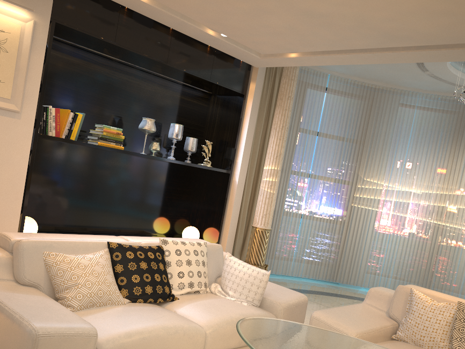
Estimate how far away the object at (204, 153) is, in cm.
553.1
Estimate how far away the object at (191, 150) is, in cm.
566.8
